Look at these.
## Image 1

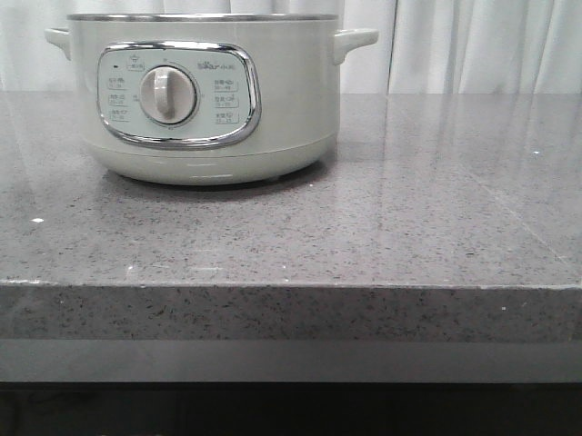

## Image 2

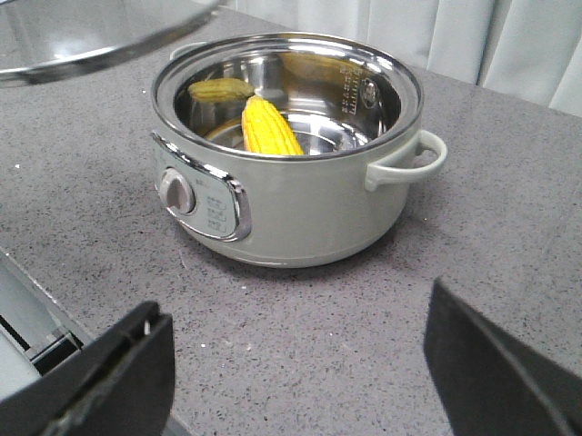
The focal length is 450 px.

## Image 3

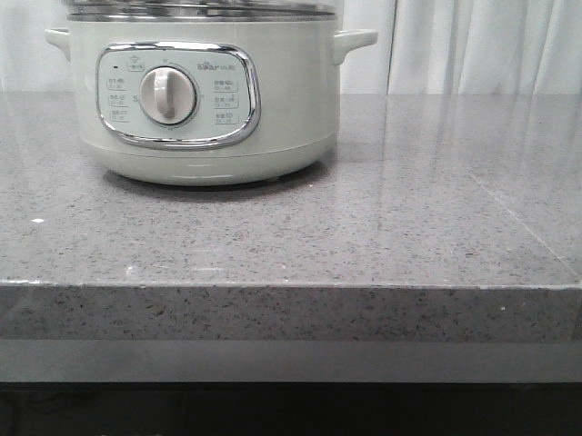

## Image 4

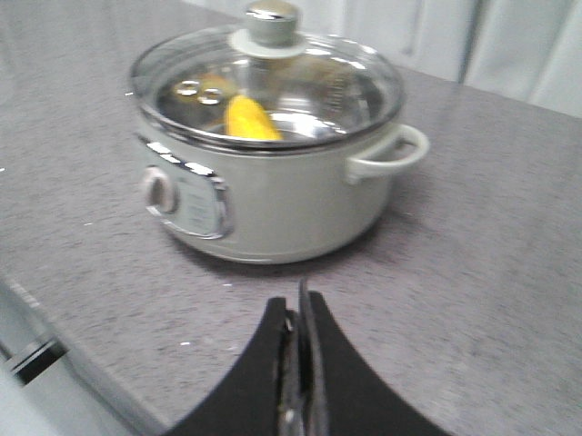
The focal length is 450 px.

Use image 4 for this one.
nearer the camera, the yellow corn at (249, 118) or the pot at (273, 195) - the pot
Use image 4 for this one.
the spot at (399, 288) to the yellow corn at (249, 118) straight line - 0.22 m
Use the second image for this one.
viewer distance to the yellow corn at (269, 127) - 0.42 m
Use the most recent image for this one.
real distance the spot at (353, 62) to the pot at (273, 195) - 0.20 m
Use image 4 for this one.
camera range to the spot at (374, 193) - 0.39 m
